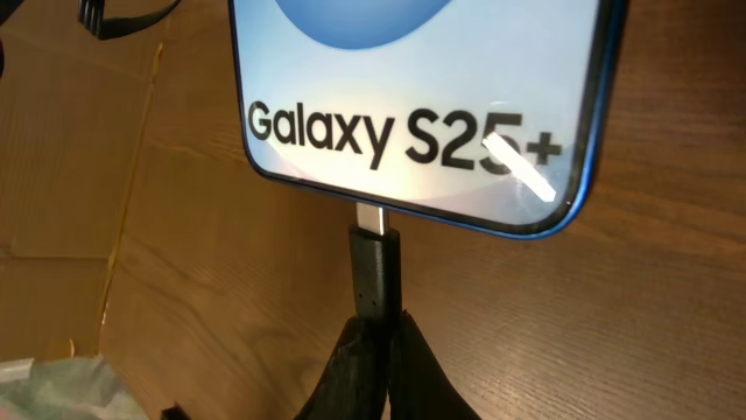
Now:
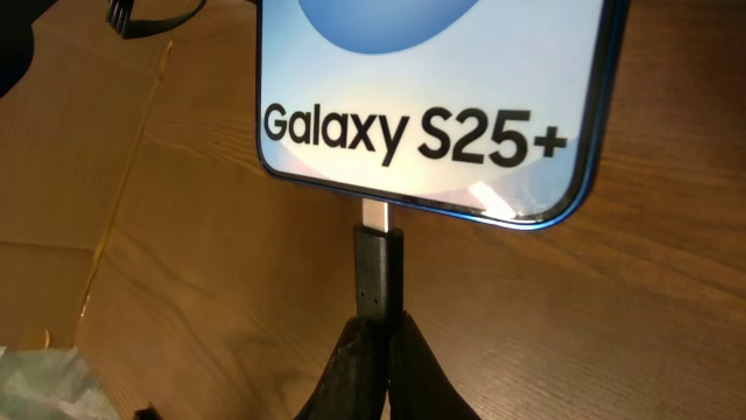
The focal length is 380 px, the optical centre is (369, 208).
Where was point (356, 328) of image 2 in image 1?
on the gripper
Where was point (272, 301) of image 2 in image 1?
[283, 293]
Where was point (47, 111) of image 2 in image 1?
[45, 125]
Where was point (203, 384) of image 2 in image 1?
[224, 379]
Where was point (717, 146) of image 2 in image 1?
[726, 92]
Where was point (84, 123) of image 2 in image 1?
[83, 133]
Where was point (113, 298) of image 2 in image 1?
[130, 303]
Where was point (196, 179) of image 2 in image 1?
[198, 178]
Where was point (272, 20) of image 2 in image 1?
moved
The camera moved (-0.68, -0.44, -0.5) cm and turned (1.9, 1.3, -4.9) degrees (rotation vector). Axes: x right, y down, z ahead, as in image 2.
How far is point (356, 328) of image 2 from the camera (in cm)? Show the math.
In image 1: it moves with the camera, so can't triangulate
Estimated depth ≈ 8.8 cm
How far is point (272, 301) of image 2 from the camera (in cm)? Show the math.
In image 1: (283, 293)
Lens distortion: small
With the camera's turn undone = (283, 293) rotated by (-1.9, -1.3, 4.9) degrees = (266, 299)
Disparity in x = 266 − 272 = -6 px, too small to triangulate
Estimated depth ≈ 45.3 cm
